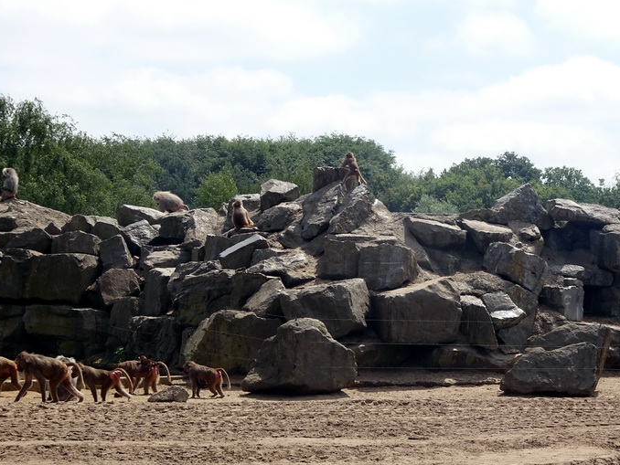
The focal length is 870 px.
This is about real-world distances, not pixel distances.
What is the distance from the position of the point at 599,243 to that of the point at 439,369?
705cm

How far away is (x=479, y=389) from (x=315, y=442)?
6.14 m

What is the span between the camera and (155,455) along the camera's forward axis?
915 centimetres

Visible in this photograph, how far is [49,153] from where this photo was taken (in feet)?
138

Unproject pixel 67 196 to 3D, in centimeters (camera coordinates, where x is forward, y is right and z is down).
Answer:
(4081, -1109, -161)

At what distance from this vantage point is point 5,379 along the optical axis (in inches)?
606

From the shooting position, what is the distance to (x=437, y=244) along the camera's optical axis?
20.3 metres

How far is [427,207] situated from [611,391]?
39987 millimetres

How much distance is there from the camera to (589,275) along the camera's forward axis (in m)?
21.1

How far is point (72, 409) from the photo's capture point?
12.1 metres

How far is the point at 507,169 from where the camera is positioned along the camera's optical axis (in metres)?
73.0

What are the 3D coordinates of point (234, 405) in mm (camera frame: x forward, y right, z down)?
(12737, -1101, 2525)

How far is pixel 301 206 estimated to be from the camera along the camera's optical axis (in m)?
21.9

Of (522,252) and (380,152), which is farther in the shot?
(380,152)

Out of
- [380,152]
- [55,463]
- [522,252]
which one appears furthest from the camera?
[380,152]

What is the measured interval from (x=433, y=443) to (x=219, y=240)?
1131 cm

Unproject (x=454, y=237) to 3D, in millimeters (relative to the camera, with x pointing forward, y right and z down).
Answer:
(20315, 3391, 127)

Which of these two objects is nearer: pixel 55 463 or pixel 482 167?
pixel 55 463

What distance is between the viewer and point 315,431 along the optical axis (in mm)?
10592

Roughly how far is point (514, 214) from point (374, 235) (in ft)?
14.8

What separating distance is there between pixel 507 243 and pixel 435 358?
4.31 metres

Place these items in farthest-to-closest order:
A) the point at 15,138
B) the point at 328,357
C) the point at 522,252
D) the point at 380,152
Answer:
the point at 380,152, the point at 15,138, the point at 522,252, the point at 328,357

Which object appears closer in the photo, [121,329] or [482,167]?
[121,329]
